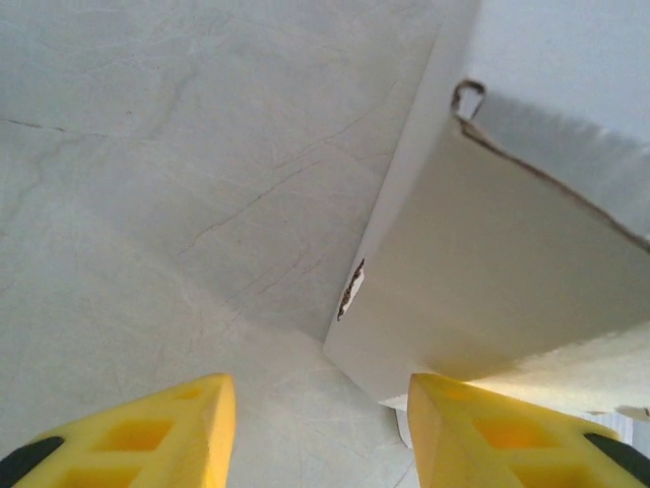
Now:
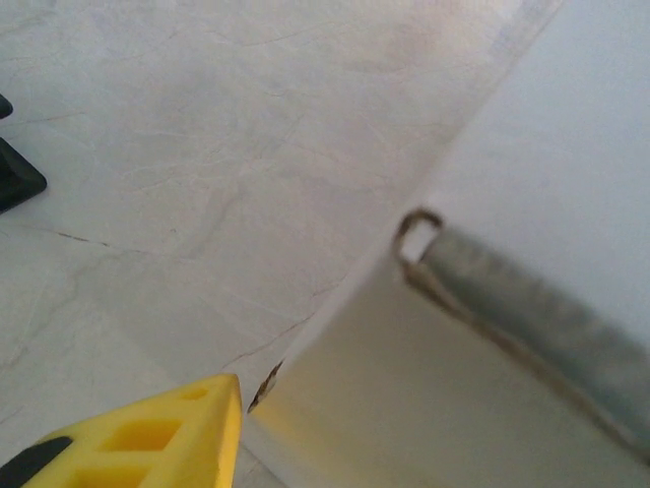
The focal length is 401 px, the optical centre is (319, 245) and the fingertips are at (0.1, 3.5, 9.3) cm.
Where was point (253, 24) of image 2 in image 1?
out of view
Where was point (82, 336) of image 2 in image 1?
[57, 217]
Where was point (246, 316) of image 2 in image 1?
[213, 190]
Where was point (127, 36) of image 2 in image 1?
out of view
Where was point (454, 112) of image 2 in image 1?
out of view
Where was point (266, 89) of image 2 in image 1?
out of view
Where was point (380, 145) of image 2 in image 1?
[333, 17]
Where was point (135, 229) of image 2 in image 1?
[89, 113]
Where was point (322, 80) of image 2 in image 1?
out of view
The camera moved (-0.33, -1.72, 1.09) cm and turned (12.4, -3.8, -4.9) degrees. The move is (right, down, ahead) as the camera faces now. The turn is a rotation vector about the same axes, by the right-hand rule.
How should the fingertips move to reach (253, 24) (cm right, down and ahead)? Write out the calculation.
Match in image 1: out of view, so can't triangulate
Estimated depth ≈ 23.6 cm
Right of the camera = (x − centre x) × depth / focal length = (253 − 319) × 23.6 / 401 = -3.9 cm
Down from the camera = (y − centre y) × depth / focal length = (24 − 245) × 23.6 / 401 = -13.0 cm
From the fingertips = (right, down, depth) − fingertips = (-3.9, -13.0, 23.6) − (0.1, 3.5, 9.3) = (-4.0, -16.5, 14.3) cm
Between the fingers? no
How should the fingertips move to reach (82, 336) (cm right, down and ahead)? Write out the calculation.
Match in image 1: (57, 217)
Lens distortion: small
With the camera's turn undone = (57, 217) rotated by (-12.4, 3.8, 4.9) degrees = (92, 283)
Parallax in y = 283 − 336 = -53 px
Pixels from centre = 283 − 245 = 38 px
Depth = (focal length × move down − pixels from centre × move ahead) / parallax = (401 × (-1.72) − 38 × 1.09) / (-53) = (-689.72 − 41.42) / (-53) = -731.14 / (-53) = 13.8 cm
Right of the camera ≈ -8.3 cm
Down from the camera ≈ 3.2 cm
From the fingertips = (right, down, depth) − fingertips = (-8.3, 3.2, 13.8) − (0.1, 3.5, 9.3) = (-8.4, -0.3, 4.5) cm
Between the fingers? no
